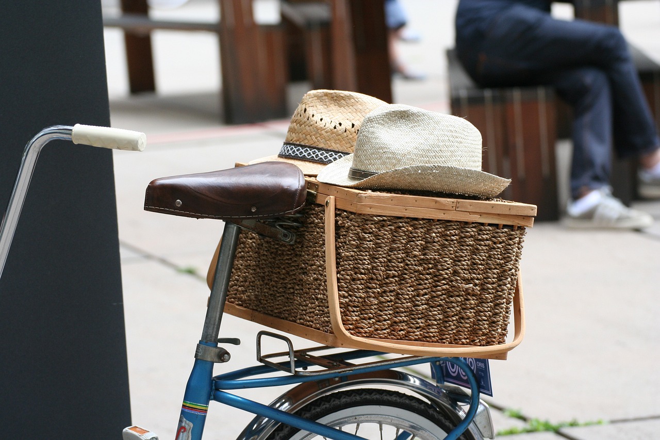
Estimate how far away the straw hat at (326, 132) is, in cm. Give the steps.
Endpoints: (249, 163), (386, 103)
Physical size ≈ 22.6 cm
Size in the image = √((386 - 249)² + (163 - 103)²) = 150 px
Focal length ≈ 4260 px
Depth = focal length × physical size / size in the image = 4260 × 22.6 / 150 = 641.8 cm
